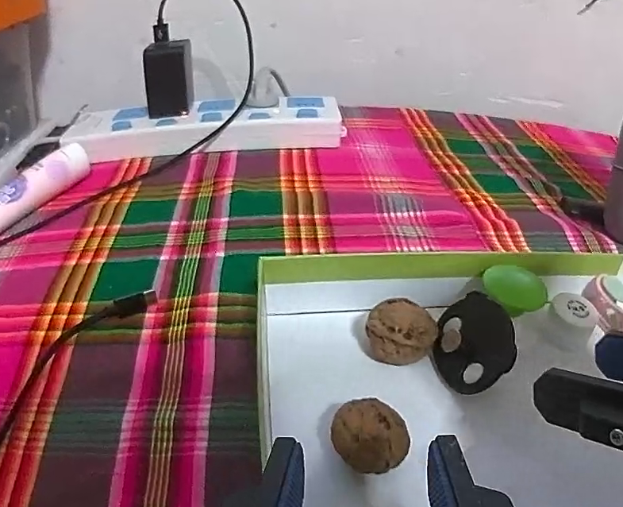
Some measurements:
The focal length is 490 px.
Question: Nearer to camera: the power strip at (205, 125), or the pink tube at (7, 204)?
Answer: The pink tube.

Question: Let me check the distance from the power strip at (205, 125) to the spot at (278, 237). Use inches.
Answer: 6 in.

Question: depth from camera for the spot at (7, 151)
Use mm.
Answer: 451 mm.

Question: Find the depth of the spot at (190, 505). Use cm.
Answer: 16 cm.

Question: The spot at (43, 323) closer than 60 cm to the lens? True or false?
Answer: True.

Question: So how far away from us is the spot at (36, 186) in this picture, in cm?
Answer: 33 cm.

